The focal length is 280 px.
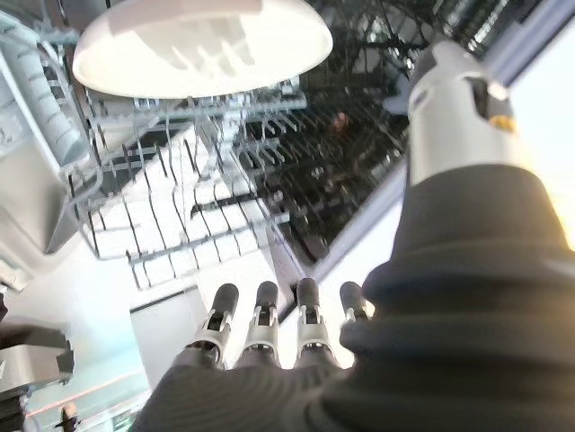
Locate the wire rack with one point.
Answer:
(207, 199)

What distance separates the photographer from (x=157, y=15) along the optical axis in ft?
0.519

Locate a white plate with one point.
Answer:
[202, 43]
